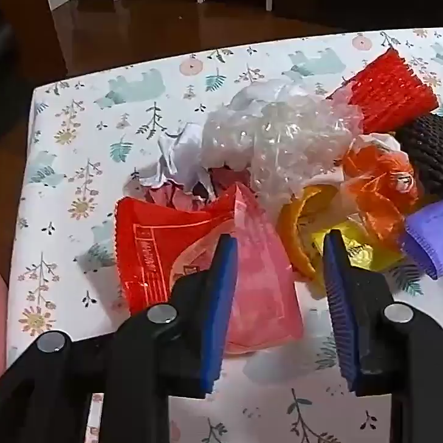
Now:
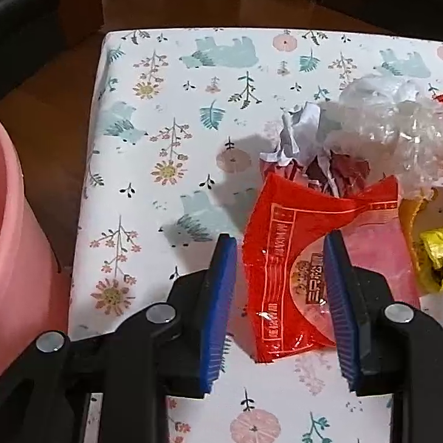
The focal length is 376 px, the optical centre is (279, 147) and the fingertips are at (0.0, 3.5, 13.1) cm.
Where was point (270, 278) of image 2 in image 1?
[150, 292]
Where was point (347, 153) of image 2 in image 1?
[224, 165]
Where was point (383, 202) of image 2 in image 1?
[234, 209]
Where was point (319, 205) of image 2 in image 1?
[177, 220]
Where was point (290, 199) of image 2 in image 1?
[148, 218]
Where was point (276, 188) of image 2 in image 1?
[133, 210]
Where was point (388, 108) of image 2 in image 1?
[247, 114]
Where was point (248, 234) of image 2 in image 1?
[118, 254]
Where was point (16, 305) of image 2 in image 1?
out of view
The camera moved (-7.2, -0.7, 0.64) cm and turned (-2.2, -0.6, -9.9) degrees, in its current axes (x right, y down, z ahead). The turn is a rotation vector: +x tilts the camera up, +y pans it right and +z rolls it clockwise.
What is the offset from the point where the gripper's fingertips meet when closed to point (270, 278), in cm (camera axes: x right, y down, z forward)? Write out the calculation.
In image 1: (150, 292)
Lens distortion: too large to triangulate
Depth by eye ≈ 17.3 cm
Right of the camera ≈ -0.5 cm
Down from the camera ≈ 6.3 cm
Offset = (right, down, depth) - fingertips = (-0.5, 6.3, 17.3) - (0.0, 3.5, 13.1) = (-0.5, 2.8, 4.2) cm
If I closed now, would that point be between the fingertips? no
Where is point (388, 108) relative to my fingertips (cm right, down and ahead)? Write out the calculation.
In image 1: (247, 114)
Lens distortion: small
Corrected for the turn = (247, 114) rotated by (2.2, 0.6, 9.9) degrees = (258, 95)
Parallax in x = 258 - 388 = -130 px
Pixels from centre = 258 - 279 = -21 px
Depth = (focal length · move right - pixels from centre · move ahead) / parallax = (376 · (-7.2) - (-21) · 0.64) / (-130) = (-2707.2 - (-13.44)) / (-130) = -2693.76 / (-130) = 20.7 cm
Right of the camera ≈ 6.2 cm
Down from the camera ≈ -2.3 cm
Offset = (right, down, depth) - fingertips = (6.2, -2.3, 20.7) - (0.0, 3.5, 13.1) = (6.2, -5.8, 7.6) cm
If I closed now, would that point be between the fingertips? no
